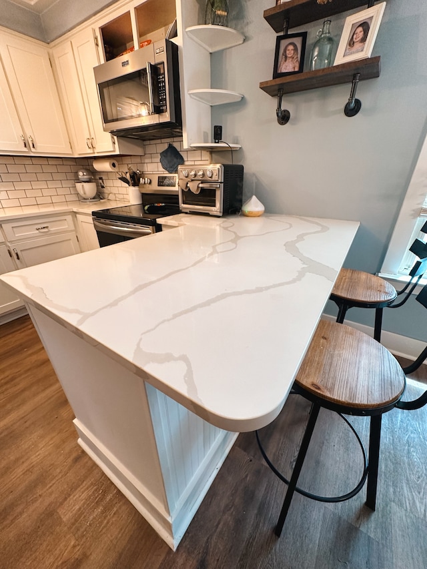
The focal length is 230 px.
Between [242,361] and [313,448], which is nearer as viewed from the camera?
[242,361]

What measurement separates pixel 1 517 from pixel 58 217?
88.4 inches

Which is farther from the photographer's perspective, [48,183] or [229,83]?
[48,183]

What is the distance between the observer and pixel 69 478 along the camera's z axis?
41.8 inches

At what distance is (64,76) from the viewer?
2191 millimetres

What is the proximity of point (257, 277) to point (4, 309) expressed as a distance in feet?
8.02

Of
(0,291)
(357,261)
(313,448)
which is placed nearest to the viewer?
(313,448)

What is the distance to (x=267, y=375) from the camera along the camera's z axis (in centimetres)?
38

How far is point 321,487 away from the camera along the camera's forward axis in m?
1.03

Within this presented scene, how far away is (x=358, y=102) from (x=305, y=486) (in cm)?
204

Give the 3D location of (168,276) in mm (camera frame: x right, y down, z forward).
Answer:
(-143, -25, 740)

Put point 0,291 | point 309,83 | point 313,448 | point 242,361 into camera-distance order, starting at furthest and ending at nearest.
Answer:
point 0,291
point 309,83
point 313,448
point 242,361

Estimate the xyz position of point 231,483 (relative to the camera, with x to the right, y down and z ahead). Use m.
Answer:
(0.08, 0.89, 1.04)

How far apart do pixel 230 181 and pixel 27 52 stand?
7.20 ft

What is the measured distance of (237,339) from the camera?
18.4 inches

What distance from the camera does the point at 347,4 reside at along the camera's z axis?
120 cm

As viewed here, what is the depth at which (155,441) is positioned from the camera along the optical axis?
2.08 ft

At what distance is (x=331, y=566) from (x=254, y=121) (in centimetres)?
239

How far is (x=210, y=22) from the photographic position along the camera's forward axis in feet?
5.02

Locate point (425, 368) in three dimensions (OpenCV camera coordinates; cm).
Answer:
(144, 57, 159)

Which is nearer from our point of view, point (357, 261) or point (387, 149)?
point (387, 149)

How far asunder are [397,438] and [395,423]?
0.31 ft

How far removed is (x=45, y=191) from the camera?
2.60 metres
